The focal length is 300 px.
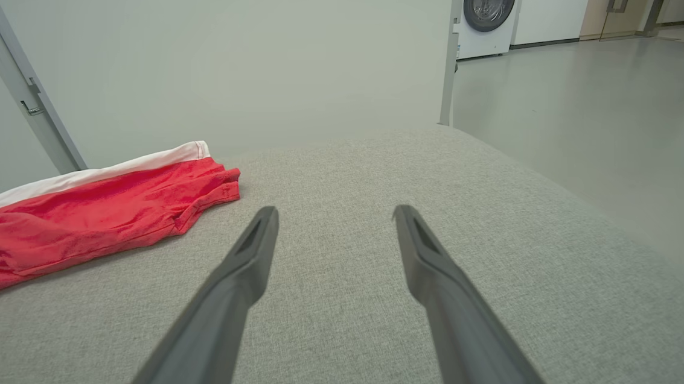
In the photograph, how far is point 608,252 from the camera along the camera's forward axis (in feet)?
0.806

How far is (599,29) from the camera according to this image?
2.945 m

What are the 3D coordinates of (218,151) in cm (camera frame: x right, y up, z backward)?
(-30.7, 10.1, -72.6)

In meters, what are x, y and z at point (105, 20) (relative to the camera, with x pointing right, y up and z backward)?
(-0.463, 0.337, -0.542)

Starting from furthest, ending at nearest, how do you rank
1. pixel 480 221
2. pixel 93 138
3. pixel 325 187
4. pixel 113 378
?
pixel 93 138 → pixel 325 187 → pixel 480 221 → pixel 113 378

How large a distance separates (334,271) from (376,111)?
0.615 metres

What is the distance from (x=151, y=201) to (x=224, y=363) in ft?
0.943

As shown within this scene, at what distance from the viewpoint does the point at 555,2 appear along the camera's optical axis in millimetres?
2933

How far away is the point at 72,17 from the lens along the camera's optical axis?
1.723 ft

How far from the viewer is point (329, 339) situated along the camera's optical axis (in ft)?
0.628

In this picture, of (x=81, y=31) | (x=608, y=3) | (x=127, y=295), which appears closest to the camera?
(x=127, y=295)

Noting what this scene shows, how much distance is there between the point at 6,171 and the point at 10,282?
0.662 meters

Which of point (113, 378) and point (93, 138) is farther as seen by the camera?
point (93, 138)

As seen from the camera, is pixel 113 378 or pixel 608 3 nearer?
pixel 113 378

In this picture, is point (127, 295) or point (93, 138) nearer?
point (127, 295)

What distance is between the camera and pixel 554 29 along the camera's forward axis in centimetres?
309.8

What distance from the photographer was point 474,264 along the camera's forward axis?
0.777ft

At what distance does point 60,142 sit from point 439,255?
869mm

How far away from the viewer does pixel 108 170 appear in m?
0.320

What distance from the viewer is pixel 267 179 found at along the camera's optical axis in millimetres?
358

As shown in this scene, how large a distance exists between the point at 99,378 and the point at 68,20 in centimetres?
68.7

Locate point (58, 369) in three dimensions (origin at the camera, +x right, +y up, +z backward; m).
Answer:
(-0.182, -0.115, -0.175)

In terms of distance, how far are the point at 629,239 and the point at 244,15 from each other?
69.3cm
